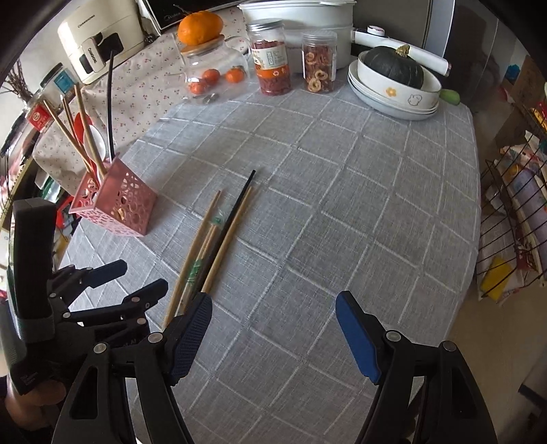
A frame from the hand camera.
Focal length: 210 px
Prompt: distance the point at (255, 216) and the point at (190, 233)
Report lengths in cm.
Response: 8

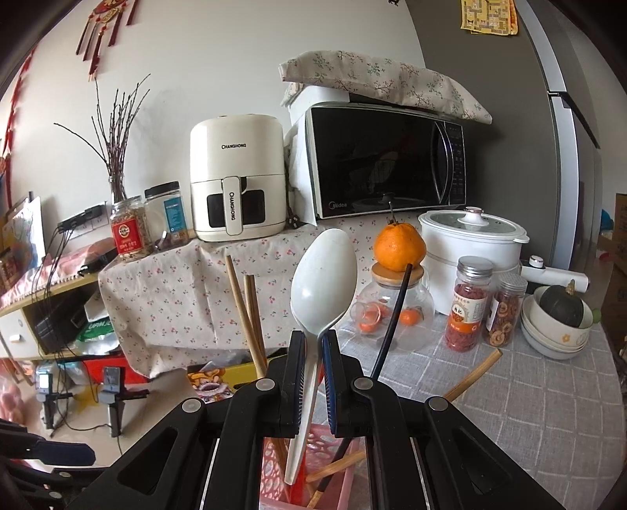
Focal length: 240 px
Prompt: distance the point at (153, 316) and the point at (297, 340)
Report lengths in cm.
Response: 55

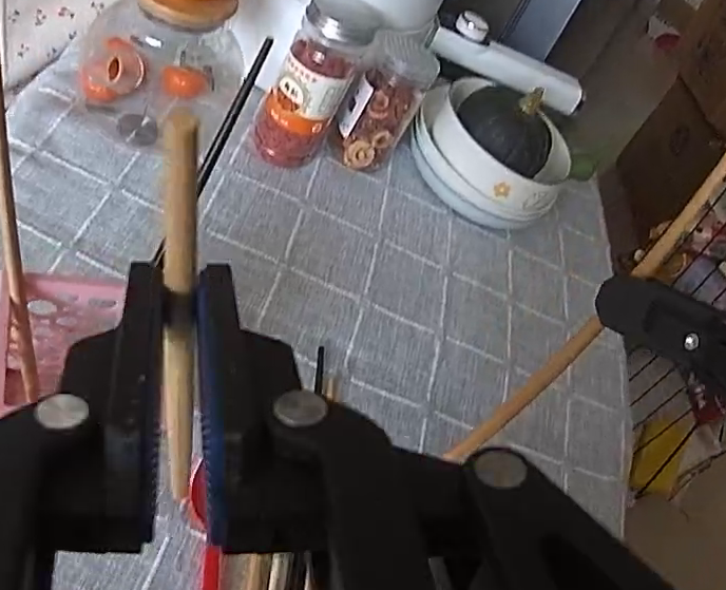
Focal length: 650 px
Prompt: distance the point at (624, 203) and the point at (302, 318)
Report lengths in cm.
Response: 116

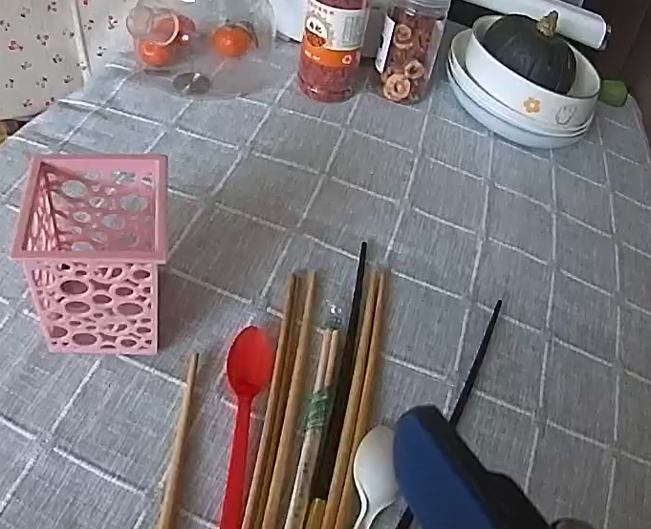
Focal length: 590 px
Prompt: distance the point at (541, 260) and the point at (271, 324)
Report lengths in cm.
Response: 24

